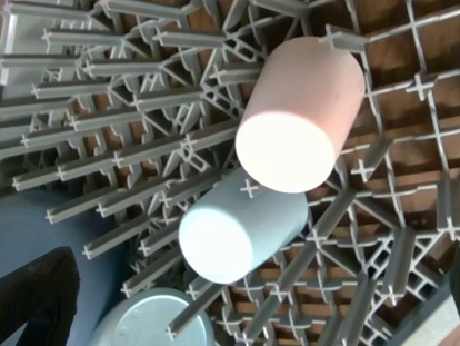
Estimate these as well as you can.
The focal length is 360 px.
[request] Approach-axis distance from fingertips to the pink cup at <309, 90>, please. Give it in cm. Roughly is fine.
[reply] ~12 cm.
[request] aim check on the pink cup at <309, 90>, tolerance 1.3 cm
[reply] No.
